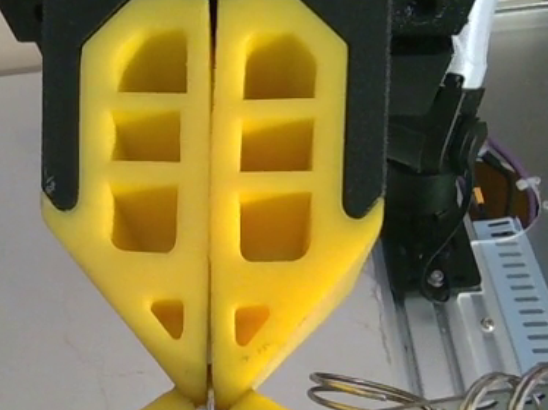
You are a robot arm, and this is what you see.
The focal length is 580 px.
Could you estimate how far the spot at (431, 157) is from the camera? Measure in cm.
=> 43.4cm
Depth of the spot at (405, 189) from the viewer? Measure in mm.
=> 475mm
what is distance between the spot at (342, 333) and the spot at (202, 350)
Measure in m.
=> 0.394m
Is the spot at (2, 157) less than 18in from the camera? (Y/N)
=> N
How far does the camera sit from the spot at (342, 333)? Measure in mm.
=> 464mm
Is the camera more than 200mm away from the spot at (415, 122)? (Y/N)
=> Y
